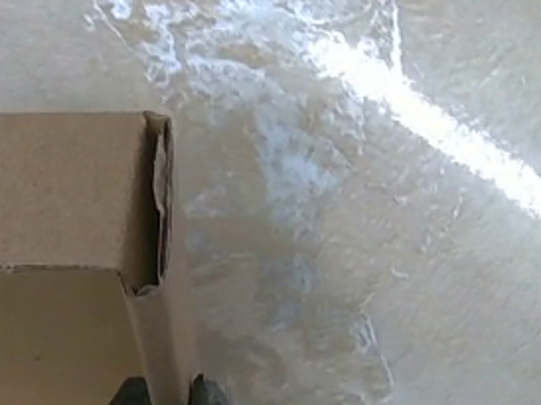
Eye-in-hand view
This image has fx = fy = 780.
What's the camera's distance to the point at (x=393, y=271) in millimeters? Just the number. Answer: 204
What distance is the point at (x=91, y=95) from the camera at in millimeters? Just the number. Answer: 202
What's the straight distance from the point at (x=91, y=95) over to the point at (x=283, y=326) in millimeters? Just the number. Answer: 78
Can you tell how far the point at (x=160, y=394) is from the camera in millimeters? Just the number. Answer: 120
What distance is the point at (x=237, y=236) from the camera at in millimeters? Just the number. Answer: 204
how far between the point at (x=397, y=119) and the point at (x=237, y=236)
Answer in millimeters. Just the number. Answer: 49
